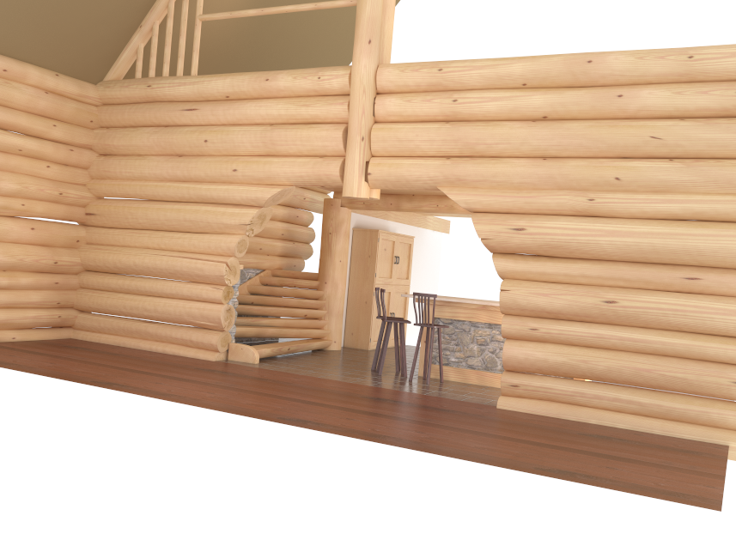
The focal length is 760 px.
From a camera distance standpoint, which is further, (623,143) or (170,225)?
(170,225)

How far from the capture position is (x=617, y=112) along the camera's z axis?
30.5ft

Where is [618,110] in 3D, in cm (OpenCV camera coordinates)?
(302, -200, 927)

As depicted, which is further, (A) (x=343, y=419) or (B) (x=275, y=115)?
(B) (x=275, y=115)

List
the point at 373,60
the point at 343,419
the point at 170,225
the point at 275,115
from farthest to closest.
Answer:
the point at 170,225
the point at 275,115
the point at 373,60
the point at 343,419

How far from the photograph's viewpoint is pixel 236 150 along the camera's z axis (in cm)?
1171

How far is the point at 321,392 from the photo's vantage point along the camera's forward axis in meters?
9.62

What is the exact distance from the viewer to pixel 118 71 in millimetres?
12967

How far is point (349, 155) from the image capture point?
35.0 ft

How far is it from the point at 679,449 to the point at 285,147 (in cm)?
665

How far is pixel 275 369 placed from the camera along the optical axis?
1132cm

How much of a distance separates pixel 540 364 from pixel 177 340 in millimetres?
5762

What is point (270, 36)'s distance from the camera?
1517 centimetres

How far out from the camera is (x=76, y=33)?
12.0 meters

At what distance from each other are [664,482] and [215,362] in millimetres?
6907

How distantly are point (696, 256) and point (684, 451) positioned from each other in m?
2.22

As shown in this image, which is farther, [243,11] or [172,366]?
[243,11]

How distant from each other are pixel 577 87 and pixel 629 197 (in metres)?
1.58

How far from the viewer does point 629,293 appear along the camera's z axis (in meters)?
9.09

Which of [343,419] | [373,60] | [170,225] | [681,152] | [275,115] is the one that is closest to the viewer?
[343,419]

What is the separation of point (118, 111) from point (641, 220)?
28.3 feet

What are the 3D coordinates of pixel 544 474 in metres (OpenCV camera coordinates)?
(1.48, 1.67, 6.49)

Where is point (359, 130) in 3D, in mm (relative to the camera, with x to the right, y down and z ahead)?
(-121, -2025, 10613)
